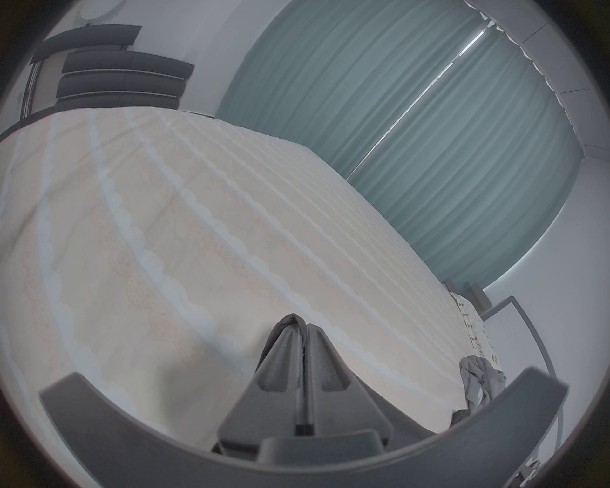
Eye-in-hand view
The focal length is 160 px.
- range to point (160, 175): 0.149 meters
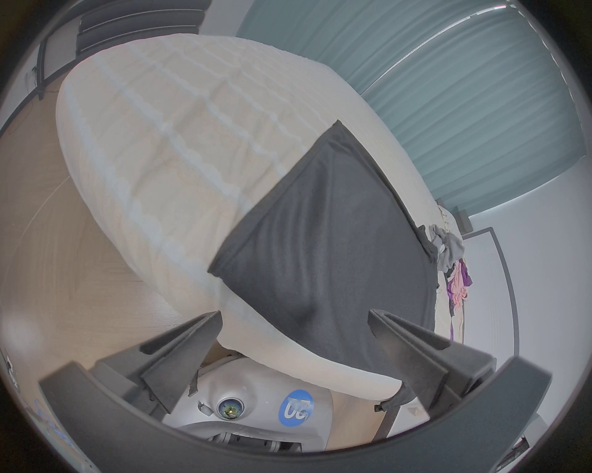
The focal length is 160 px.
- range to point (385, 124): 1.163 meters
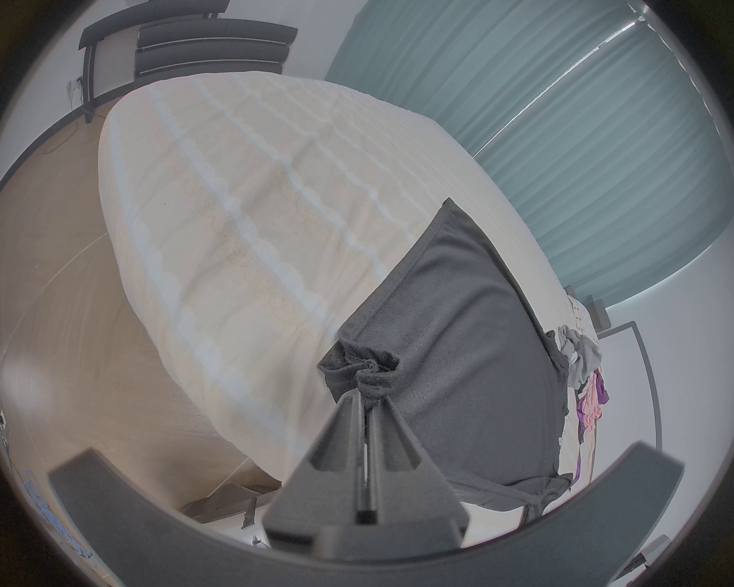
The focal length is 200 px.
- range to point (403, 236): 0.232 meters
